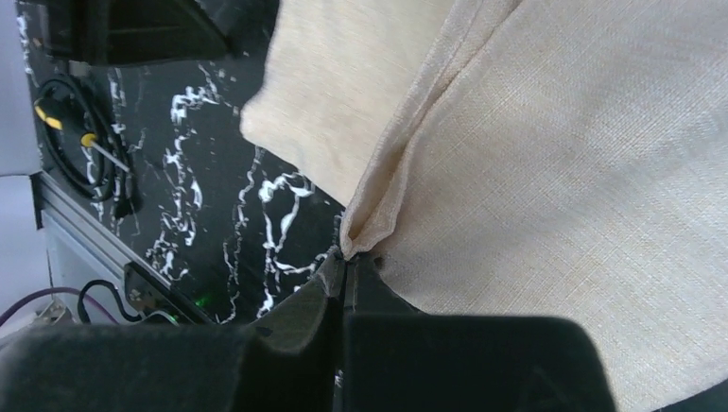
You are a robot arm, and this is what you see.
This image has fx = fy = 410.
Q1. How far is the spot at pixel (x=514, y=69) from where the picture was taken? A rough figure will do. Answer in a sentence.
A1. The depth of the spot at pixel (x=514, y=69) is 17 cm.

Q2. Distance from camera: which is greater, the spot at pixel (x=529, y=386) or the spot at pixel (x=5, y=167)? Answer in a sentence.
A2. As for the spot at pixel (x=529, y=386) and the spot at pixel (x=5, y=167), the farther away is the spot at pixel (x=5, y=167).

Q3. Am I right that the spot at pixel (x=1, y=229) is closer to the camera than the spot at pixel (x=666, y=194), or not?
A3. No.

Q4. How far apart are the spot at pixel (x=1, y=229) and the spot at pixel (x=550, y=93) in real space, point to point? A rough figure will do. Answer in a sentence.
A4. The distance separating the spot at pixel (x=1, y=229) and the spot at pixel (x=550, y=93) is roughly 67 cm.

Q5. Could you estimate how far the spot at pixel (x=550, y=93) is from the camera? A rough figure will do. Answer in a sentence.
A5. In camera coordinates, the spot at pixel (x=550, y=93) has a depth of 17 cm.

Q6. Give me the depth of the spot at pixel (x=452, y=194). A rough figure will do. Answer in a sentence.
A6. The estimated depth of the spot at pixel (x=452, y=194) from the camera is 19 cm.

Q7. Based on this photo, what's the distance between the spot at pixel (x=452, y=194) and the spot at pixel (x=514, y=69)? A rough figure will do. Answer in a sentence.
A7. Going straight from the spot at pixel (x=452, y=194) to the spot at pixel (x=514, y=69) covers 6 cm.

